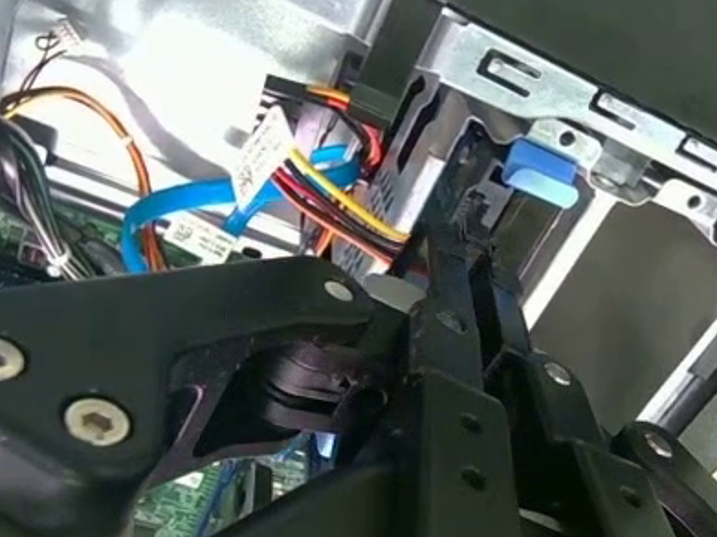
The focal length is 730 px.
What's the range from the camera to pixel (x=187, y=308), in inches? It's roughly 3.6 inches from the lens.
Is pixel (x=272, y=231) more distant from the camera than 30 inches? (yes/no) no
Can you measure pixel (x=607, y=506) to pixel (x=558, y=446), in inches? Straight line: 0.6 inches.
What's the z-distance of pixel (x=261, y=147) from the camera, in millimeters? Pixel (x=261, y=147) sits about 174 millimeters away.
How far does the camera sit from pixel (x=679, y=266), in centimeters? It's about 21.3 centimeters away.
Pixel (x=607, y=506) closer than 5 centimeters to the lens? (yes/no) no
